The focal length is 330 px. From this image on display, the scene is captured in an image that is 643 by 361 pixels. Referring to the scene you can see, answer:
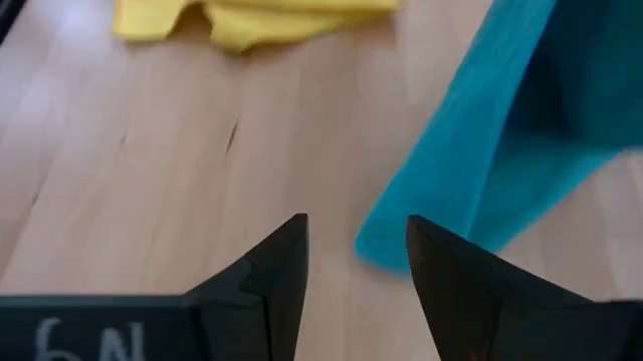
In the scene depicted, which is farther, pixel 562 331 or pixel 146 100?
pixel 146 100

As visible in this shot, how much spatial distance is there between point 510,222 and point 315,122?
171 mm

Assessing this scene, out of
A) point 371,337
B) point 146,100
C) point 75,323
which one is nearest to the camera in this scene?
point 75,323

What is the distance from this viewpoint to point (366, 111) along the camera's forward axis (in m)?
0.283

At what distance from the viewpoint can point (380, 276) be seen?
230 mm

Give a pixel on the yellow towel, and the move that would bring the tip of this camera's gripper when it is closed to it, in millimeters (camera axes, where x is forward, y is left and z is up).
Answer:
(252, 19), offset (192, 74, 169)

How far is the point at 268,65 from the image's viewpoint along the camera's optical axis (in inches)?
11.83

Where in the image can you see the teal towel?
(482, 170)

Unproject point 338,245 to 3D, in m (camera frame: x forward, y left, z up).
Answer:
(0.238, -0.013, -0.046)

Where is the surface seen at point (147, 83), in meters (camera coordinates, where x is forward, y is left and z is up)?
(0.288, 0.154, 0.087)

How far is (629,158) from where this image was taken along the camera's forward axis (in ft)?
0.903

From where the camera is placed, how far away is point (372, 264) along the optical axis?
0.233 m

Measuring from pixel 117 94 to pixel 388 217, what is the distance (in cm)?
25.2

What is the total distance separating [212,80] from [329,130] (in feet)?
0.379

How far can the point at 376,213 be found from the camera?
234 mm

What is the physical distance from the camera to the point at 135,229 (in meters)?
0.236

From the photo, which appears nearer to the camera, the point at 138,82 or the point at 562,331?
the point at 562,331

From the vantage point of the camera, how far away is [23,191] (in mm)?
245

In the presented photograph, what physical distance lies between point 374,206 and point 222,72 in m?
0.182
